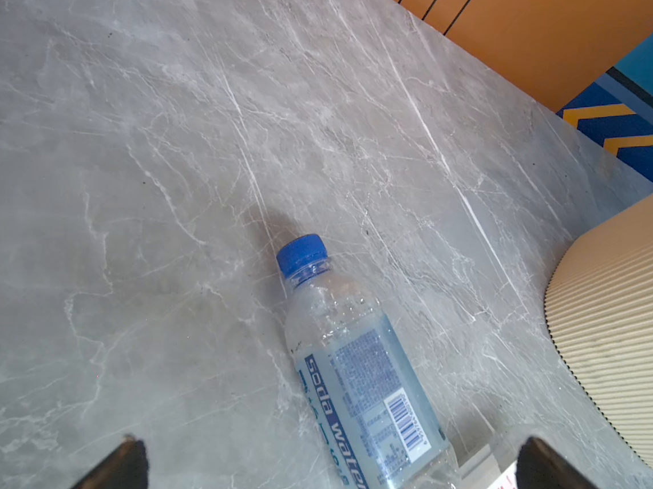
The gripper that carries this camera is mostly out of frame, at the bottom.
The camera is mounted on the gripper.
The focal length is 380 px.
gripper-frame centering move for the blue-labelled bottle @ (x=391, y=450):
right: 3.2 cm and down: 9.4 cm
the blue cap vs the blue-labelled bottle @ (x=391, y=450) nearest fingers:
the blue-labelled bottle
